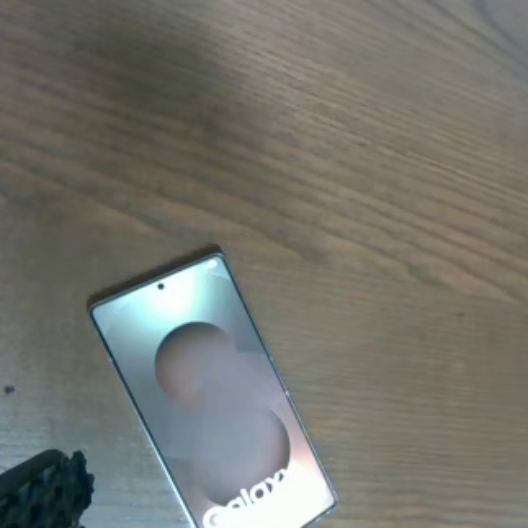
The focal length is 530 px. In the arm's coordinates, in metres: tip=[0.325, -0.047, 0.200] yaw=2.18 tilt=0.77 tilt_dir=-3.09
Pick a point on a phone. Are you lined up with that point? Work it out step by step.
Phone: at (188, 353)
Where the gripper would land if it went straight down: (143, 420)
Error right in the picture: about 0.021 m
Error up in the picture: about 0.035 m
Picture right, in the arm's axes = (cos(yaw), sin(yaw)) = (cos(2.18), sin(2.18)) = (-0.572, 0.820)
Picture up, in the arm's axes = (-sin(yaw), cos(yaw)) = (-0.820, -0.572)
Move = error right * picture right + error up * picture up = 0.021 * (-0.572, 0.820) + 0.035 * (-0.820, -0.572) = (-0.041, -0.003) m
Target = tip + move = (0.325, -0.047) + (-0.041, -0.003) = (0.284, -0.050) m
Distance to move = sqrt((-0.041)^2 + (-0.003)^2) = 0.041 m
Lined up (within 0.02 m)? 0.041 >= 0.02, so no
